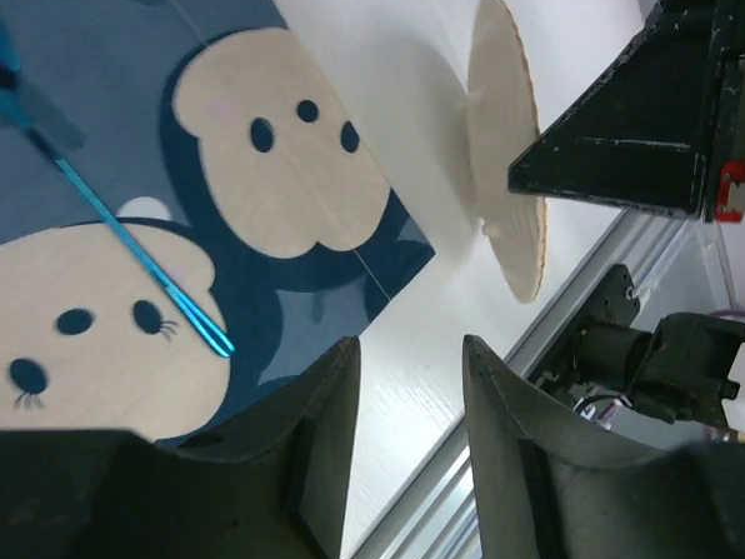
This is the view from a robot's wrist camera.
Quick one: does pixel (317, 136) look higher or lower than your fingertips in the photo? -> higher
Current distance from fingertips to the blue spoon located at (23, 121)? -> 8 in
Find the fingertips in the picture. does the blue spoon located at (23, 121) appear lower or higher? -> higher
